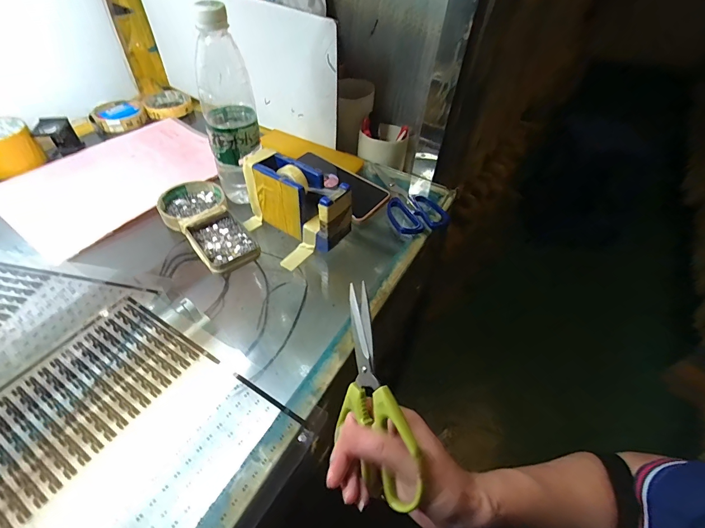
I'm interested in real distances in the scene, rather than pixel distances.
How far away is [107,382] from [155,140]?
44.7 cm

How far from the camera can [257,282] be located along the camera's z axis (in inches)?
24.45

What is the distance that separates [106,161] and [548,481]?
70.0 centimetres

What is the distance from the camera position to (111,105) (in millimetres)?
644

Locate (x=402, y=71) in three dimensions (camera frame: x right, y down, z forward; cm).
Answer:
(7.9, -30.7, 56.3)

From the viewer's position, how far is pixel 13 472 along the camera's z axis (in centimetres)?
26.3

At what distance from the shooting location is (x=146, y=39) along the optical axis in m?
0.669

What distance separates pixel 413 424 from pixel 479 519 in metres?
0.076

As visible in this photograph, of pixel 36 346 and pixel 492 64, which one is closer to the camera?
pixel 36 346

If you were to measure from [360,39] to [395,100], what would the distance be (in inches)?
4.51

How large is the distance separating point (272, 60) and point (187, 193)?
0.250 m

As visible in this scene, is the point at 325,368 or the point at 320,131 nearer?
the point at 325,368

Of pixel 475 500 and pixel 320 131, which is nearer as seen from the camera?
pixel 475 500

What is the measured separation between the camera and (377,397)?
26.4cm

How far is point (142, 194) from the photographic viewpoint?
49.8 centimetres

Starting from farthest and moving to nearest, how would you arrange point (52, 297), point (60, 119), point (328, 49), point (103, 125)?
point (103, 125)
point (60, 119)
point (328, 49)
point (52, 297)

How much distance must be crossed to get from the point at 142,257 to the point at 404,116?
19.04 inches

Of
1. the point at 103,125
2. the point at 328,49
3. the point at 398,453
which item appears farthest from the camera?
the point at 103,125

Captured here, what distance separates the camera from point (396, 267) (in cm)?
42.9

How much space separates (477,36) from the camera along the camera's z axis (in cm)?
44.1

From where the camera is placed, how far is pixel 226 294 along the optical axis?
0.602m

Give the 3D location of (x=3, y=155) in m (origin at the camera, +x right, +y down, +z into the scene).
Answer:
(-0.495, -0.154, 0.499)

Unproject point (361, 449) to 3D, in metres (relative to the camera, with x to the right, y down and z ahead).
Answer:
(0.006, 0.130, 0.247)
